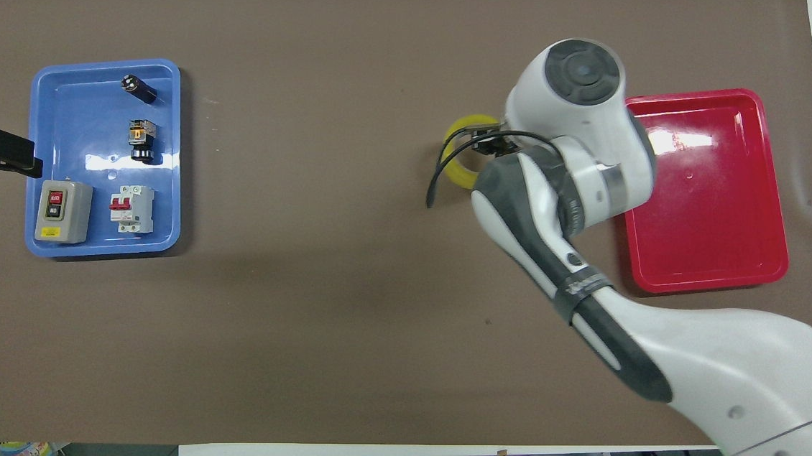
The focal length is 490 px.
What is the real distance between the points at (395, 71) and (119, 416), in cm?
74.5
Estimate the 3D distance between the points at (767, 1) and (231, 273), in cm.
106.8
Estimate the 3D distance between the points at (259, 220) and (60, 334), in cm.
38.1
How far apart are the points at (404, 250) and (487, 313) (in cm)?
17.6
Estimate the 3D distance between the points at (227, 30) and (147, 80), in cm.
16.5
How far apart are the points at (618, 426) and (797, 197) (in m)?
0.499
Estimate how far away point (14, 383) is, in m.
0.815
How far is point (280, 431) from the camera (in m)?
0.815
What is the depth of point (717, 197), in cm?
85.0
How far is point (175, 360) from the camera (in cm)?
81.6
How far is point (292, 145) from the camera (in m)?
0.872
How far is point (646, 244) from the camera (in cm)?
83.6
